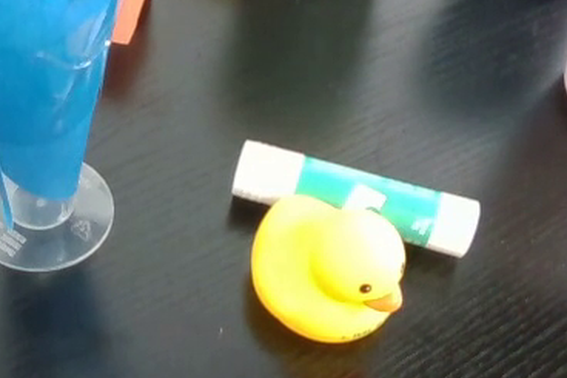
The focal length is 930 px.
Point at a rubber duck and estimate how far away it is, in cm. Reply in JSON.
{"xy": [330, 264], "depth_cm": 29.2}
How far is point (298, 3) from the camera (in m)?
0.421
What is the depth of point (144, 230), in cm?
33.7
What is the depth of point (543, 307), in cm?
32.6
